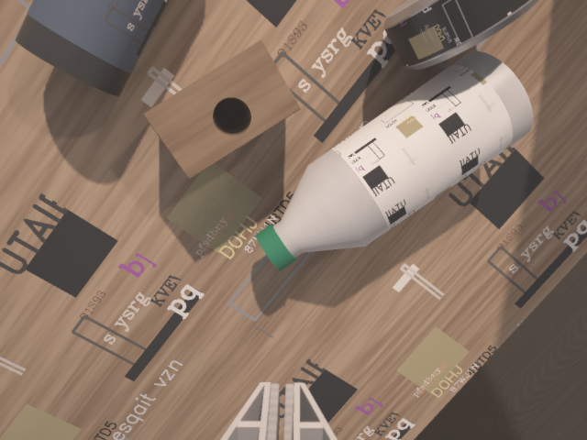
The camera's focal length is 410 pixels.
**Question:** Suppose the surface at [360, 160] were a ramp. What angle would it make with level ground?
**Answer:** 45°

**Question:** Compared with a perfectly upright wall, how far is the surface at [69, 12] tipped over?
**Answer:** 84°

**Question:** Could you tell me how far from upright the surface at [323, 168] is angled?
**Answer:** 23°

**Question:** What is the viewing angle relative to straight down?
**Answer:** 19°

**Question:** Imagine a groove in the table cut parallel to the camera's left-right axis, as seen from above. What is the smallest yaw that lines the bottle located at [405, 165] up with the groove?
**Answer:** 34°

